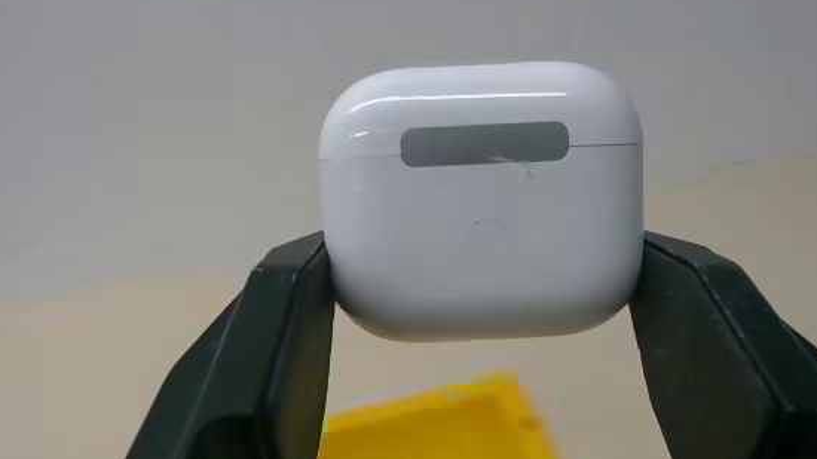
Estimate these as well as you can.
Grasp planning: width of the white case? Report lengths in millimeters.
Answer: 47 mm
